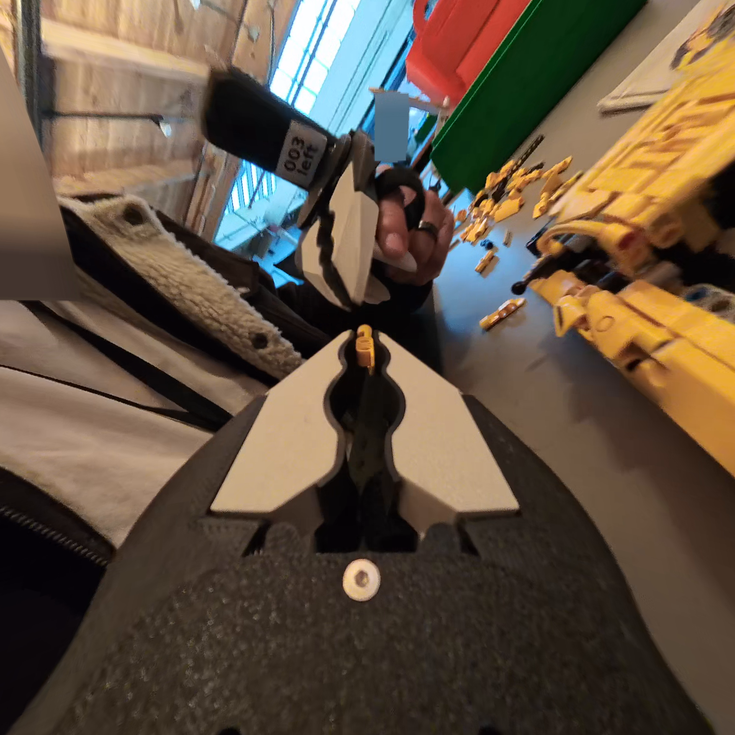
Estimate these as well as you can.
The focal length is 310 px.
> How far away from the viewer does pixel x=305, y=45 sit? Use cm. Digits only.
469.9
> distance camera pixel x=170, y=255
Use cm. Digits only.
27.0
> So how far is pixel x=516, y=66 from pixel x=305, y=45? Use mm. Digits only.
6318
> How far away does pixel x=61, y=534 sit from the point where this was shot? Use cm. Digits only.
15.1
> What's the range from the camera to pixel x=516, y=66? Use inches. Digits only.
16.3
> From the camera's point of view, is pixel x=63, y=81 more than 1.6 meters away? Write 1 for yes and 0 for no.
1
